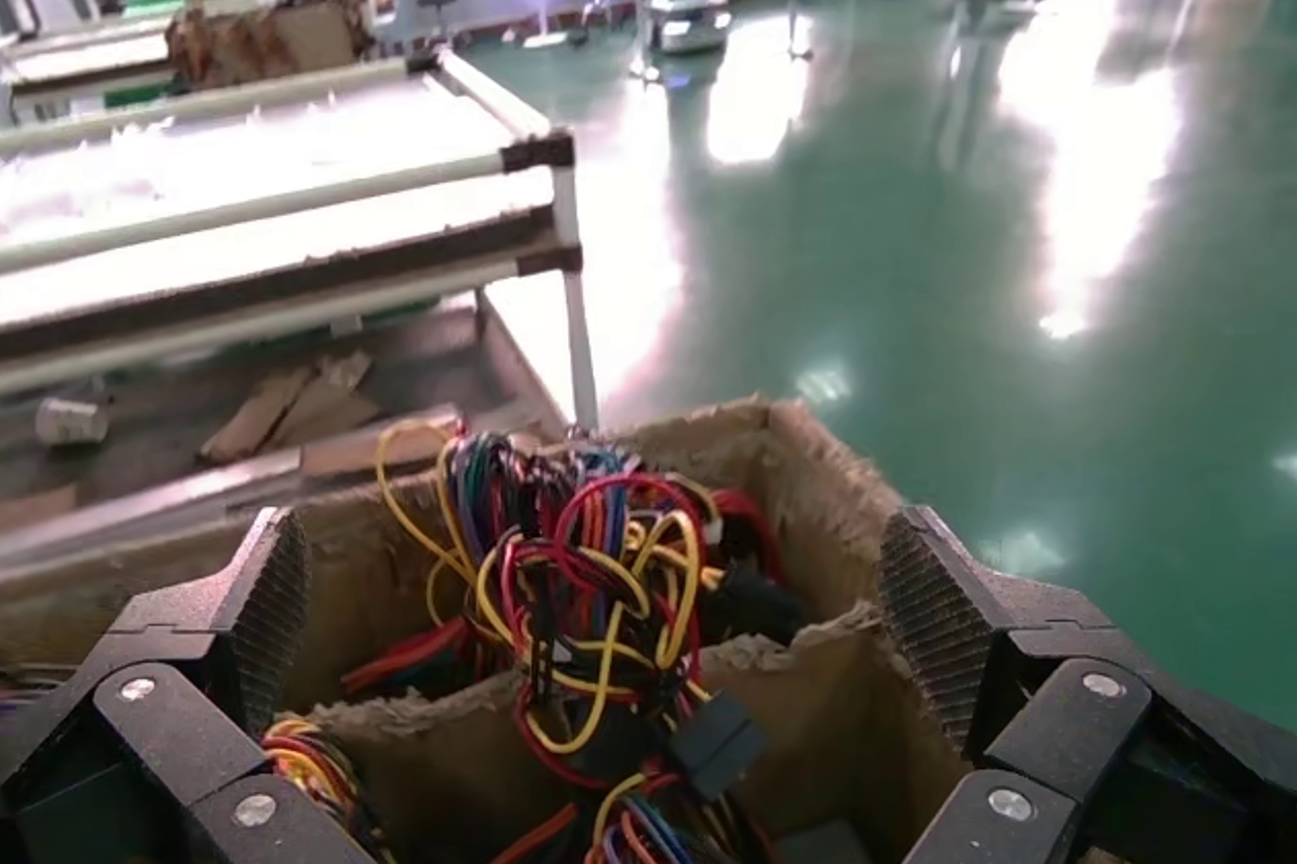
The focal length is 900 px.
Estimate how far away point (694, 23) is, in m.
5.044
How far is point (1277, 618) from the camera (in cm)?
127.9
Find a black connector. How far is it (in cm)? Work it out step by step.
Position in the image: (715, 741)
Opposite edges: (690, 716), (741, 775)
Size in pixels = √((741 − 690)² + (775 − 716)²) = 78 px
True size ≈ 1.8 cm
Distance = focal length × true size / size in pixels = 900 × 1.8 / 78 = 20.8 cm
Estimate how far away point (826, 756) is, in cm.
28.0
